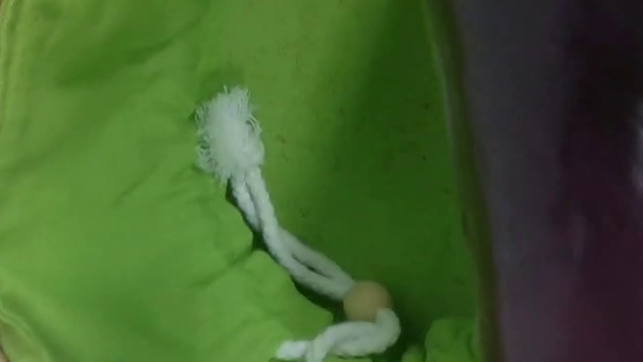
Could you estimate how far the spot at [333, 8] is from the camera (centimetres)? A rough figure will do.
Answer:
25 centimetres
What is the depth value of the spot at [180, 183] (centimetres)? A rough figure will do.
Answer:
25 centimetres
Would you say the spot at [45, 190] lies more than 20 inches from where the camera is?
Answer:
no
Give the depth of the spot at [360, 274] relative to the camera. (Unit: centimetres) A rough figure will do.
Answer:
25 centimetres
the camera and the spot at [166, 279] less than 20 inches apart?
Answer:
yes
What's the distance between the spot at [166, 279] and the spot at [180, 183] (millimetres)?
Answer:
31 millimetres
